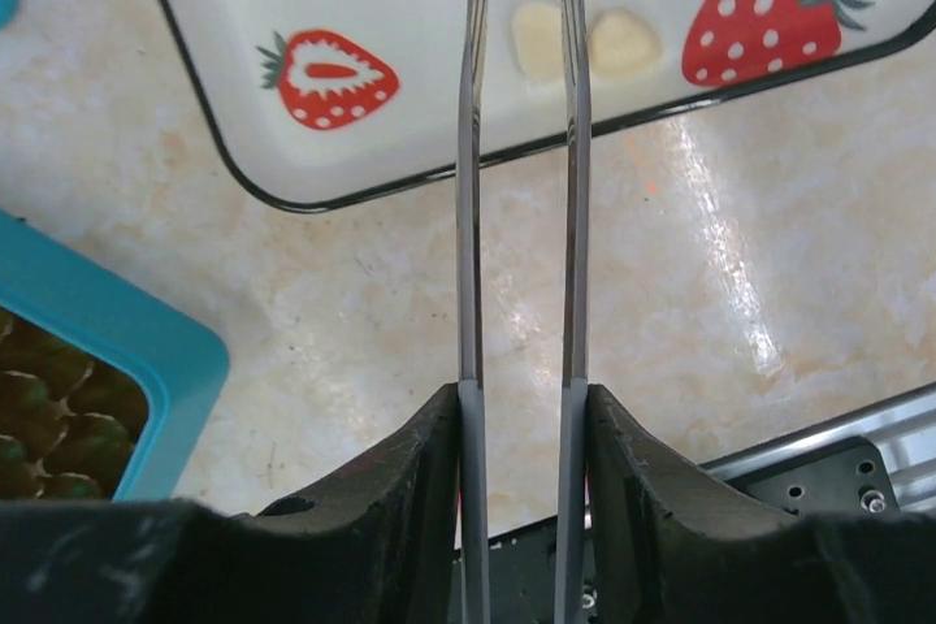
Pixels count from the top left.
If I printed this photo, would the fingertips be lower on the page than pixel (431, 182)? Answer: yes
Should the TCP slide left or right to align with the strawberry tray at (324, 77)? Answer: left
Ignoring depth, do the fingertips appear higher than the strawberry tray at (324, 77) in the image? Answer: no
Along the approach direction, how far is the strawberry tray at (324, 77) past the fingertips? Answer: 18.6 cm
